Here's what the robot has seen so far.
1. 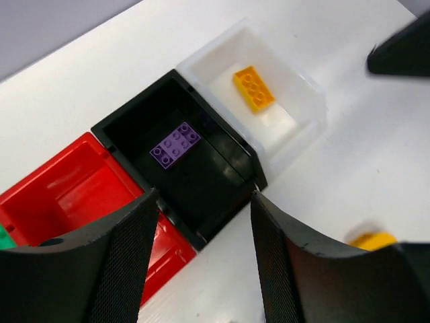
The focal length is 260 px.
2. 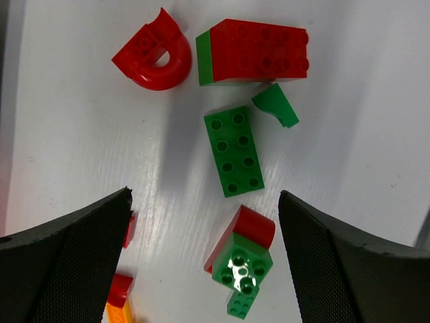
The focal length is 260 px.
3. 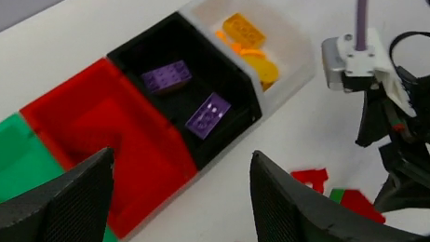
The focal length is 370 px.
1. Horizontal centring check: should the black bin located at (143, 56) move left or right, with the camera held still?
right
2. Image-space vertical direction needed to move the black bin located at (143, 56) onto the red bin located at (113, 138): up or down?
down
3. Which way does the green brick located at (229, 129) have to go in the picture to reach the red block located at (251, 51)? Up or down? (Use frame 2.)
up
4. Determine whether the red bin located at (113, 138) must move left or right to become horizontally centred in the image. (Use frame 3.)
right
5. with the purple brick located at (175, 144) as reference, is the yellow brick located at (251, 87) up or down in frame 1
up
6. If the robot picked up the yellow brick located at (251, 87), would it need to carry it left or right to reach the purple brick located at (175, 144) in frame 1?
left
